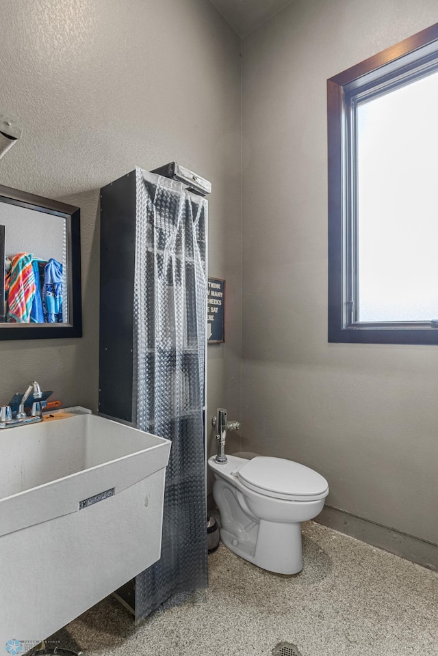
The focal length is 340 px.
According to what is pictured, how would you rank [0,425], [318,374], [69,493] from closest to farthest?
1. [69,493]
2. [0,425]
3. [318,374]

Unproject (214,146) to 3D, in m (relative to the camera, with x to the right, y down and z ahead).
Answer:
(-0.03, -1.16, 2.20)

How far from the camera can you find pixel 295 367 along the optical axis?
2109mm

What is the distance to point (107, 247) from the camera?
1.49 m

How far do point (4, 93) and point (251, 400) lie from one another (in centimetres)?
198

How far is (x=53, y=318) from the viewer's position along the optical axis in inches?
53.4

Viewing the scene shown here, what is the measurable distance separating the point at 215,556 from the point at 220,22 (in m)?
3.19

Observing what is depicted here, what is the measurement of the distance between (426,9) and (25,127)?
6.32 ft

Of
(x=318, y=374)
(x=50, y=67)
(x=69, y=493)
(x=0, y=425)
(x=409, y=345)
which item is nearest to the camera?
(x=69, y=493)

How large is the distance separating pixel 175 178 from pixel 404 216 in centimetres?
121

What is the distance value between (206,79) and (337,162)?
98cm

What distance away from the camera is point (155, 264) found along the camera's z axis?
137 cm

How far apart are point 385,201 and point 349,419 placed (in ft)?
3.98

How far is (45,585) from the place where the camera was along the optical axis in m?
0.81

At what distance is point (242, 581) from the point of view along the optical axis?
60.5 inches

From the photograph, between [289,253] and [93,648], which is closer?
[93,648]

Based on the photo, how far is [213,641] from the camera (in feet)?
4.02

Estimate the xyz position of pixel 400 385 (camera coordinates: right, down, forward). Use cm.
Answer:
(92, 29, 173)

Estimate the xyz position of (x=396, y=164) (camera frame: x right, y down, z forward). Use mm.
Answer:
(948, -875, 1834)

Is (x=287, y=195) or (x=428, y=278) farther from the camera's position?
(x=287, y=195)

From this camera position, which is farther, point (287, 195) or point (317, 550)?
point (287, 195)

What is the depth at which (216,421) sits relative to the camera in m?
2.06

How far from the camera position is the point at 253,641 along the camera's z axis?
1.23 meters
